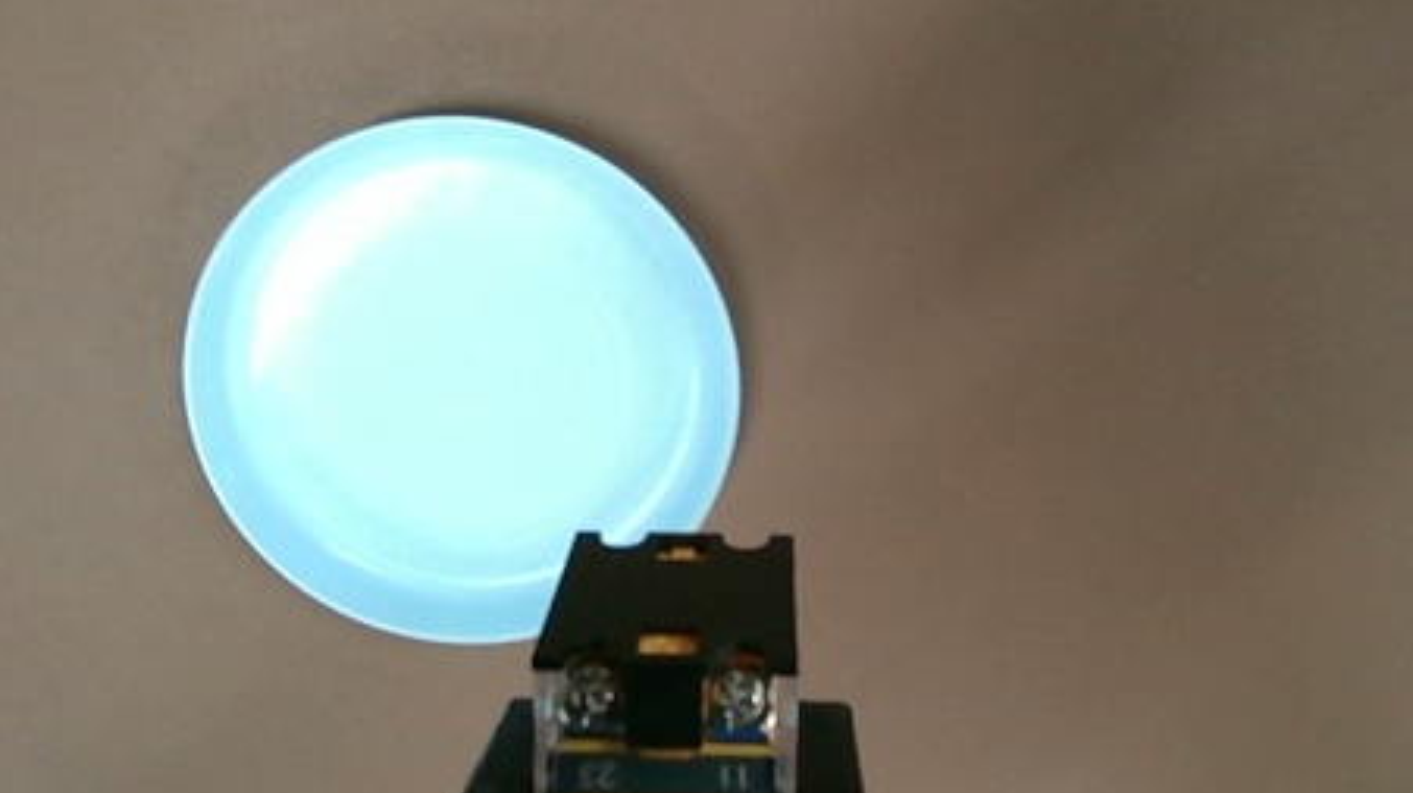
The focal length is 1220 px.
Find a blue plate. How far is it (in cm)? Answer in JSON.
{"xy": [458, 377], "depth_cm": 41.9}
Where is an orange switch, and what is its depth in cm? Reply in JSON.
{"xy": [668, 756], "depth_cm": 12.2}
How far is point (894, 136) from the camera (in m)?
0.414
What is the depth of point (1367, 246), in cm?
43.6
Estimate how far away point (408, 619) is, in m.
0.430
